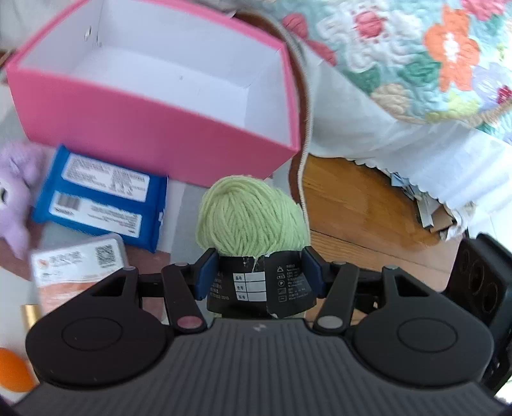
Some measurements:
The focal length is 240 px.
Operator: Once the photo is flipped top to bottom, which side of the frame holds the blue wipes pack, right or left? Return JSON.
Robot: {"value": "left"}
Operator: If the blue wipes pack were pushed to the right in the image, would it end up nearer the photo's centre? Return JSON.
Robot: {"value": "yes"}
